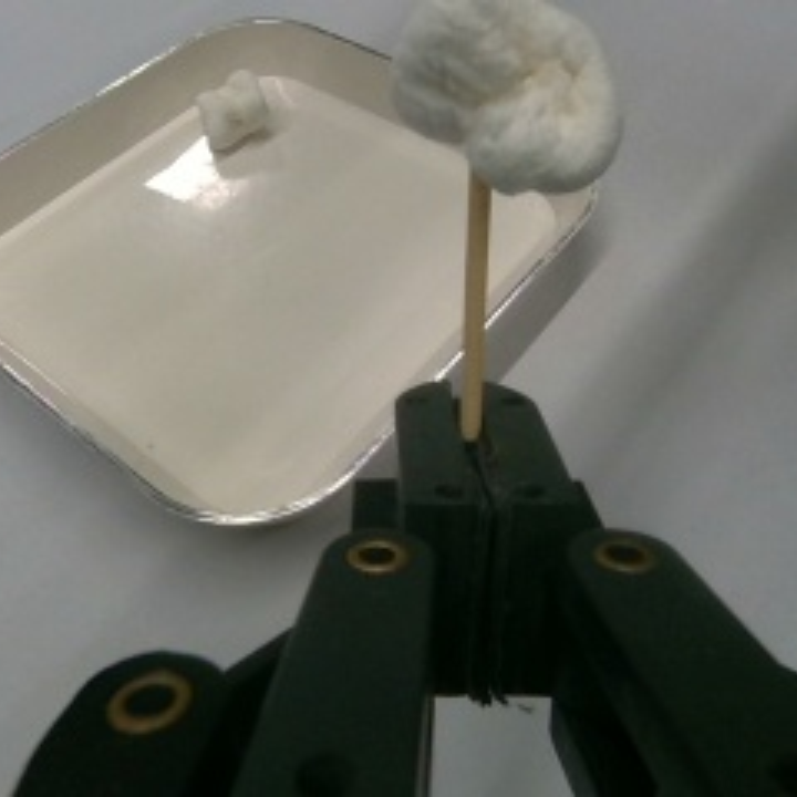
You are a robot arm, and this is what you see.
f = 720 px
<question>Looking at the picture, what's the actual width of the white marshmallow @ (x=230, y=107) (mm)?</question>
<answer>21 mm</answer>
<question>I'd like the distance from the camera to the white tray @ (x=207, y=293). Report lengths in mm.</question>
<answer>200 mm</answer>
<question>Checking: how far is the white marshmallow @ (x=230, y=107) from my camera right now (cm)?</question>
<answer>22.6 cm</answer>
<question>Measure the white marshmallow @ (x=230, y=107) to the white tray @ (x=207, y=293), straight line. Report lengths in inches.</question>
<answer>2.7 in</answer>
